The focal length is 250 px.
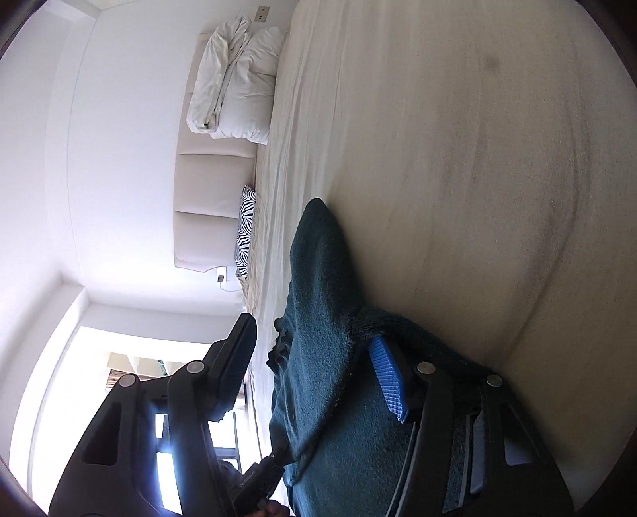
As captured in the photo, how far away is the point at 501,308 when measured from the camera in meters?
0.07

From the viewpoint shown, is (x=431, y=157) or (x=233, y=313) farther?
(x=233, y=313)

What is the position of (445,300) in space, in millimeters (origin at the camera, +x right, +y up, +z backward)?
(59, -19, -97)

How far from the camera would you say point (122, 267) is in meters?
2.04

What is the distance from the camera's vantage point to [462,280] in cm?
8.9

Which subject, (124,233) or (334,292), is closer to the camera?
(334,292)

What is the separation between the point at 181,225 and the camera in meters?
1.87

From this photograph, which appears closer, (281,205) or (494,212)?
(494,212)

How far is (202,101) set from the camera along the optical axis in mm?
902

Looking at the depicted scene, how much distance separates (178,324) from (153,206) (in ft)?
4.28

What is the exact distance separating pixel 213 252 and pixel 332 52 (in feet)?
6.53

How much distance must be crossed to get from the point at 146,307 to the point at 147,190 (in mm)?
1398

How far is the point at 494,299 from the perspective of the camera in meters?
0.07

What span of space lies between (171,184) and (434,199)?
7.172 feet

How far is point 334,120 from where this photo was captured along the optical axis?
23.8 centimetres

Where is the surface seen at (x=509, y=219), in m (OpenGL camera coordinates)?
(0.070, 0.014, -0.067)

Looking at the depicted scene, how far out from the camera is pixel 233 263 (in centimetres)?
209.4
